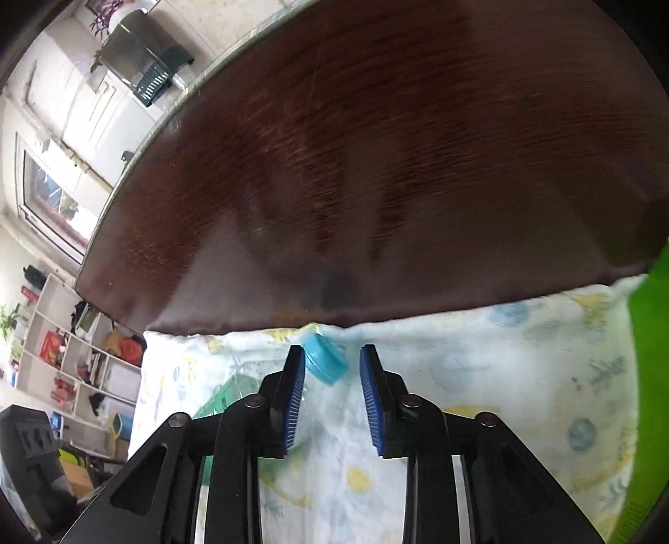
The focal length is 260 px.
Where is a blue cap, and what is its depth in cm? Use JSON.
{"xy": [326, 361], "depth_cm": 14.1}
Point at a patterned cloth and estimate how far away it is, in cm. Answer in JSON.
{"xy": [475, 365], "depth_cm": 12.6}
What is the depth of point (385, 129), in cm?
5.8
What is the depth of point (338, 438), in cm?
14.4
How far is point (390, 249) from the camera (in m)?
0.098
